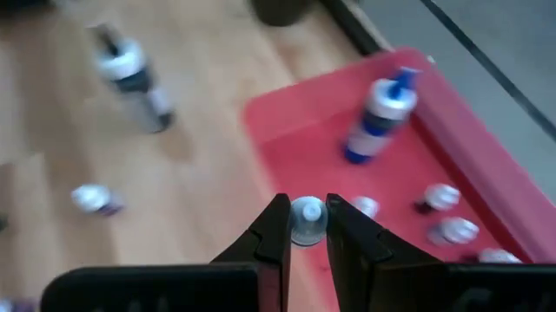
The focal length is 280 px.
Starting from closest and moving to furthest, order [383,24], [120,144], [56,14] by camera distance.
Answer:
[120,144] < [56,14] < [383,24]

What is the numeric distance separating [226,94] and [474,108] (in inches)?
56.50

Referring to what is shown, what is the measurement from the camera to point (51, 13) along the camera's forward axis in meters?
0.348

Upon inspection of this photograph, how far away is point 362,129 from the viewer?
0.778 feet

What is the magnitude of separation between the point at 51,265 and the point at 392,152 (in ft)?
1.078

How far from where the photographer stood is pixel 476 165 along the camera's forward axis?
0.259 metres

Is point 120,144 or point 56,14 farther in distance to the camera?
point 56,14

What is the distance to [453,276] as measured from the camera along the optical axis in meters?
0.036

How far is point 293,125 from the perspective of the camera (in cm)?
30.1

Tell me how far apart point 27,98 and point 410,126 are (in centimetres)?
41.4

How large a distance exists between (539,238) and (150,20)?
0.464 m

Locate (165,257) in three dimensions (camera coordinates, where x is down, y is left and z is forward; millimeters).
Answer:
(87, 101, 241)

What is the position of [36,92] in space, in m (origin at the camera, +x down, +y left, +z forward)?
(-0.070, 0.266, 0.301)

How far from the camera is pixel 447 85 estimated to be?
252 mm

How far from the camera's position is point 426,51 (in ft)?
4.845

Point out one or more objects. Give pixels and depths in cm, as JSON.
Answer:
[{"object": "blue bottle", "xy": [380, 109], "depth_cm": 20.8}, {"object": "pink bin", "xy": [295, 121], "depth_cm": 29.9}, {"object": "small bottle", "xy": [306, 220], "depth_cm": 9.9}]

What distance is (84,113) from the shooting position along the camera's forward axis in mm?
294

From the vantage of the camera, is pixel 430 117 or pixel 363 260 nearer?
pixel 363 260
